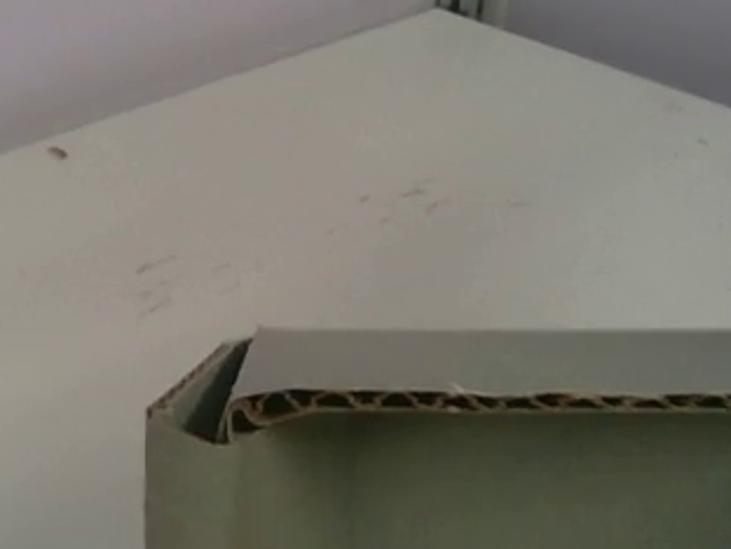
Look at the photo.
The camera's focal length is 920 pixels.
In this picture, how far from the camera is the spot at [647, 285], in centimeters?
42.5 centimeters.

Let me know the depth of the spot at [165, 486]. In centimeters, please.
6.3 centimeters.

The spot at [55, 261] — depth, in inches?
15.6 inches.

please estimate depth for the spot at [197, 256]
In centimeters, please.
41.1 centimeters.

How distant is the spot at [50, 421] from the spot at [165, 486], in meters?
0.275 meters.

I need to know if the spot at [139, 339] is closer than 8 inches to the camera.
No.

